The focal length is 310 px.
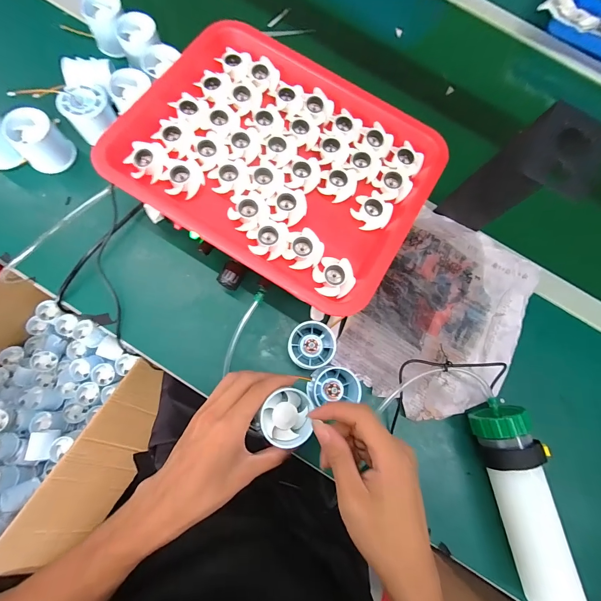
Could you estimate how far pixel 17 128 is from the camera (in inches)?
15.01

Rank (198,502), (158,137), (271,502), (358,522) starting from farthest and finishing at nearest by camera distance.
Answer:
(271,502) > (158,137) > (198,502) > (358,522)

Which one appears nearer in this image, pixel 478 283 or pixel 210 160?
pixel 210 160

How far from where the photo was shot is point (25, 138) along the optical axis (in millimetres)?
385

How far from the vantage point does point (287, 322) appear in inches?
15.58

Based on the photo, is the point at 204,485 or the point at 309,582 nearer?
the point at 204,485

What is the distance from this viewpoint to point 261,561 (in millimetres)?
299

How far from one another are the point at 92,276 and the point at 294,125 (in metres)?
0.30

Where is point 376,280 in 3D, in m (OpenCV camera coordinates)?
(0.079, -0.021, 0.325)

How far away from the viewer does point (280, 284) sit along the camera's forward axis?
0.33 m

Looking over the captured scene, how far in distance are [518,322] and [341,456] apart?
333mm

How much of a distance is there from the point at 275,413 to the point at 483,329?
0.981 ft

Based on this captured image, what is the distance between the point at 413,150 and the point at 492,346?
0.27 metres

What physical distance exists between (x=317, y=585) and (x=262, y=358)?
0.22 metres

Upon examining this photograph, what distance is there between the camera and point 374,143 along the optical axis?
38.0 cm

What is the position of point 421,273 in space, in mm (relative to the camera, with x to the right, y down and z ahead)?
(161, -35, 415)

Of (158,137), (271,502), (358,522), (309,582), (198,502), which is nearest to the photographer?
(358,522)

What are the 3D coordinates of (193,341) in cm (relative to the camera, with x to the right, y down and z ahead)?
(-13.5, 5.1, 39.4)

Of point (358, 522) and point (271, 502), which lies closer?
point (358, 522)

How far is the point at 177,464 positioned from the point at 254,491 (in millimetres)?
199

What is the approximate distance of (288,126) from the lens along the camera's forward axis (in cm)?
37.4

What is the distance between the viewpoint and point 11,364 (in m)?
0.79

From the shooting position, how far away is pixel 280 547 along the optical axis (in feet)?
1.04
